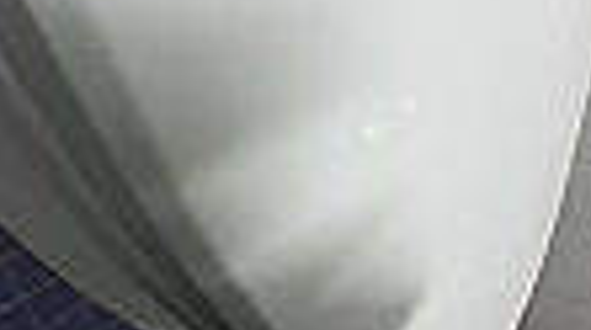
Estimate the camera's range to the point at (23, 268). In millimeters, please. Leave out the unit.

512

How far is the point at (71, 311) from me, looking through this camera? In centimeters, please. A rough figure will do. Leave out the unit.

56

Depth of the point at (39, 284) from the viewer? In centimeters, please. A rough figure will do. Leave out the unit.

53

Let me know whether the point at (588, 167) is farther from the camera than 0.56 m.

no

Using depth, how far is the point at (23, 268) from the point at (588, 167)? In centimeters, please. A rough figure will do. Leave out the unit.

56

